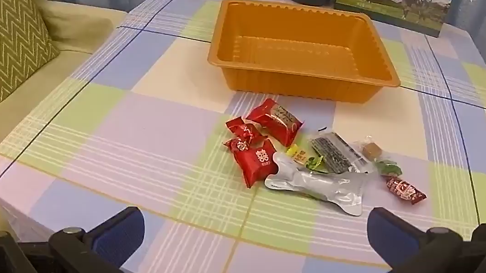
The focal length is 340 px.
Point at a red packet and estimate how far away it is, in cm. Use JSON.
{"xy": [271, 115], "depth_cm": 42.0}
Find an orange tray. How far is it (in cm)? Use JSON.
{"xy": [289, 49], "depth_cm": 59.8}
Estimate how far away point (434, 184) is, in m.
0.405
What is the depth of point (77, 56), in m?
1.104
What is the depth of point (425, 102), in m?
0.538
